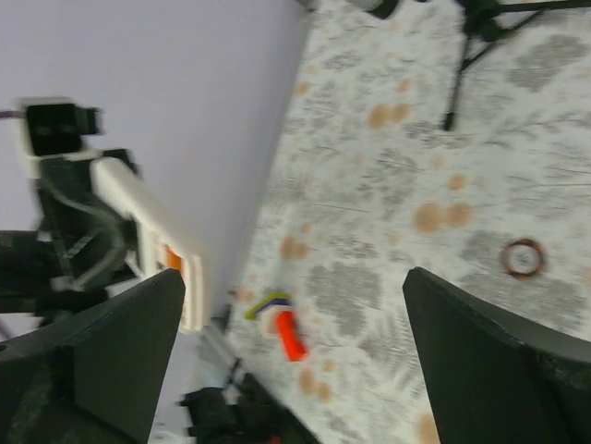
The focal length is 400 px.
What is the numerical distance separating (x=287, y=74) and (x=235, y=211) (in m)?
0.305

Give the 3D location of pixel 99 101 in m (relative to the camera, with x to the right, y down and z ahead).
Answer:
(-0.336, -0.206, 0.680)

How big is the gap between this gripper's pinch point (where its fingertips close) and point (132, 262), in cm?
13.5

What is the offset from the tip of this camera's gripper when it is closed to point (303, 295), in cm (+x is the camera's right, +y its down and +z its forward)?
(1.3, 9.7, 48.9)

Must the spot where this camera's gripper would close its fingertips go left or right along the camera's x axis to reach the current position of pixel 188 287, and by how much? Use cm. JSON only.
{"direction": "left", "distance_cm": 5.1}

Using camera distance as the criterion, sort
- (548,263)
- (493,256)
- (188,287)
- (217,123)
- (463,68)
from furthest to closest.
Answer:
(217,123) → (463,68) → (493,256) → (548,263) → (188,287)

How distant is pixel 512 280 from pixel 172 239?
0.338 metres

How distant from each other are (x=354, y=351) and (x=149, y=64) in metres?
0.595

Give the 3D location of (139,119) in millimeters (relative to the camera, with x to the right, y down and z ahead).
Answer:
(-282, -185, 723)

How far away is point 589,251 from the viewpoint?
34.2 cm

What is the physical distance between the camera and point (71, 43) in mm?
640

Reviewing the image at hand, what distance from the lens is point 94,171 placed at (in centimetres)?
26.3

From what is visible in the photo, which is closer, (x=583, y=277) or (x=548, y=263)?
(x=583, y=277)

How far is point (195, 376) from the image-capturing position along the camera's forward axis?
0.881 meters

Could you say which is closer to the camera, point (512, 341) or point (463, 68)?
point (512, 341)

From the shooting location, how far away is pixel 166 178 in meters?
0.777

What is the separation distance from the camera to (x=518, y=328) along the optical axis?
0.086 metres

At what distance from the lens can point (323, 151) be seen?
666mm

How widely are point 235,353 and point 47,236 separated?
498mm

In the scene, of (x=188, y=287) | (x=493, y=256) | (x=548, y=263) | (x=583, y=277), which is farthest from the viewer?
(x=493, y=256)

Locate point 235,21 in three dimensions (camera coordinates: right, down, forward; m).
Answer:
(-0.119, -0.390, 0.781)

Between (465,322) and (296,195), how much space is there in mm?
614

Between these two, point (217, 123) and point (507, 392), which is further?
point (217, 123)

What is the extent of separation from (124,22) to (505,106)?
2.003 ft

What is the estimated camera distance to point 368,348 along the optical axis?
51.4cm

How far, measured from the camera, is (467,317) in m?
0.095

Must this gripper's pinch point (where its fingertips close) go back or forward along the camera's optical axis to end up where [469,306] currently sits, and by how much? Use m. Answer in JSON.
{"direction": "back", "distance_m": 0.048}
